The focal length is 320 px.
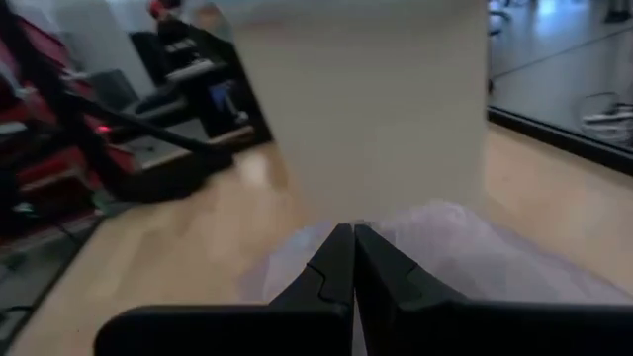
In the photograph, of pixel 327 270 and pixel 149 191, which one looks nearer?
pixel 327 270

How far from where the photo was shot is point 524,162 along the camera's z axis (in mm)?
409

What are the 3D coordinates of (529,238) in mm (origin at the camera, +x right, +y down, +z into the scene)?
(202, 56, 305)

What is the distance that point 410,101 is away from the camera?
0.261 m

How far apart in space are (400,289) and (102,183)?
0.799m

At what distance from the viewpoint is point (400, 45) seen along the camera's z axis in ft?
0.766

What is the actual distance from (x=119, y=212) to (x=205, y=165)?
0.196m

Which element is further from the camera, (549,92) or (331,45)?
(549,92)

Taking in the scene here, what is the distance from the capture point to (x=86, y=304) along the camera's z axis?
420 mm

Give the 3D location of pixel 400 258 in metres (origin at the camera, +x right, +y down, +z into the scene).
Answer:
(0.019, 0.018, 0.075)

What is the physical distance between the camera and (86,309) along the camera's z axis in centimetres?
41.0

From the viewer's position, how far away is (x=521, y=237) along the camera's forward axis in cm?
30.7

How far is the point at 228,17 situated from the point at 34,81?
61.8 centimetres

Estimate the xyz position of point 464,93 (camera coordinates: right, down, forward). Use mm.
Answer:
(121, -72, 266)

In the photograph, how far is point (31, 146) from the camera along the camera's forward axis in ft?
2.416

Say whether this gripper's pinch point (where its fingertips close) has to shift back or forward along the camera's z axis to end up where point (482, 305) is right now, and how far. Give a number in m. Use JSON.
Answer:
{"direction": "back", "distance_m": 0.074}

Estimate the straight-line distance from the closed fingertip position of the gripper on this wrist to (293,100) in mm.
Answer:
169

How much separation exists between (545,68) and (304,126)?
3.373 metres

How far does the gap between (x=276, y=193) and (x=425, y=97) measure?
1.065 ft

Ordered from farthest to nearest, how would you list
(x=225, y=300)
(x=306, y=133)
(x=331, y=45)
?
(x=225, y=300) → (x=306, y=133) → (x=331, y=45)

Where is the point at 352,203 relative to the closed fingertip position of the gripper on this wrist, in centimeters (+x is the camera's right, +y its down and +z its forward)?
(2.2, 0.4, 20.0)

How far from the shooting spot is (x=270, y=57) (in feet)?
0.764

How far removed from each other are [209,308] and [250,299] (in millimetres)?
333

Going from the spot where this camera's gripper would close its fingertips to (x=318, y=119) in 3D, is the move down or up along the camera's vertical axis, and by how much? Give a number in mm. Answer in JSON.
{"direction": "up", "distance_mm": 68}

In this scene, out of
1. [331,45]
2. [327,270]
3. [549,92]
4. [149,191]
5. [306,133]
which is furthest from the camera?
[549,92]

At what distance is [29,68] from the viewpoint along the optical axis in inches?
23.06
